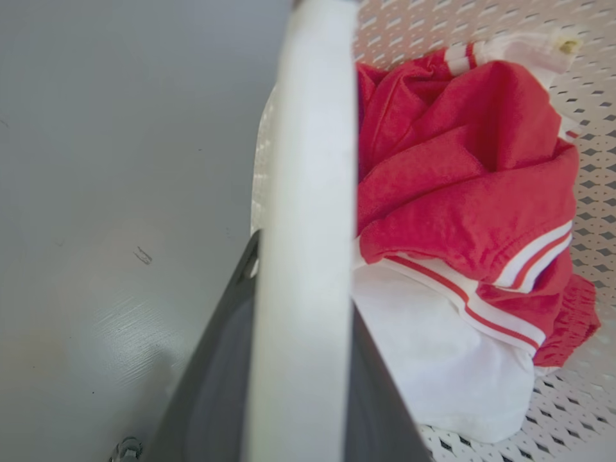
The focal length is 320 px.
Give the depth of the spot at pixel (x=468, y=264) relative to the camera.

Approx. 5.5 inches

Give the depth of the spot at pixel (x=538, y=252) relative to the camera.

Approx. 5.8 inches

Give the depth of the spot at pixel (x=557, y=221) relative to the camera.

Approx. 5.9 inches

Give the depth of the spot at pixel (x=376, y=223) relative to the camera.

Approx. 5.9 inches

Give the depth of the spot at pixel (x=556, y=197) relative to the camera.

Approx. 5.9 inches

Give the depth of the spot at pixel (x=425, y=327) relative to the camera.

Approx. 6.5 inches

